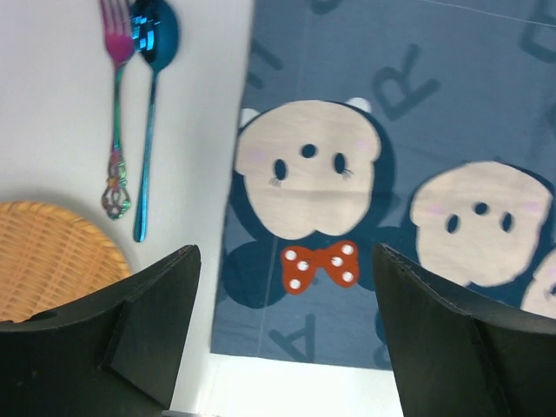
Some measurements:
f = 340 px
If every pixel's y were replaced by height minus y, which side would the round tan woven plate at 58,260 land on, right or left? Return JSON.
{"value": "left"}
Does the right side of the frame lie nearer to the iridescent purple fork at 116,21 than the left side does? Return JSON.
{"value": "no"}
Moving sideways at a steady speed, the round tan woven plate at 58,260 would exit the picture quickest by heading which way, right or left? Return JSON.
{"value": "left"}
